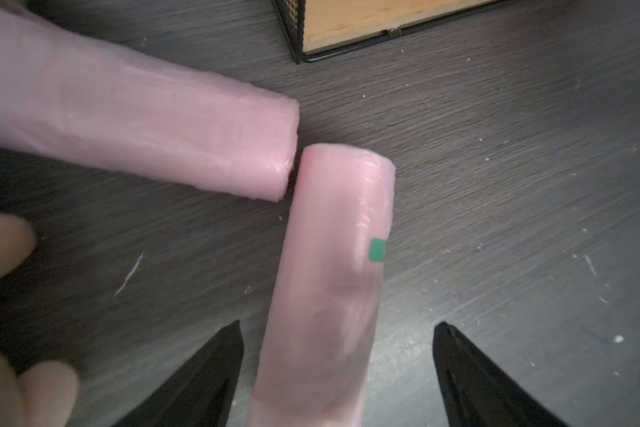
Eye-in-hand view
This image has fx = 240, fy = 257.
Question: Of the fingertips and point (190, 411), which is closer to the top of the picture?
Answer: the fingertips

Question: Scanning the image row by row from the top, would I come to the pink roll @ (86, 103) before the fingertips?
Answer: yes

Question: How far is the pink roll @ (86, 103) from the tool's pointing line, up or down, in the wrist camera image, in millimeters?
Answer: up 80 millimetres

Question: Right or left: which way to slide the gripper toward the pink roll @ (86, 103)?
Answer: left

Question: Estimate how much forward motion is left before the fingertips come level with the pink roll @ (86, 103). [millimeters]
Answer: ~32 millimetres

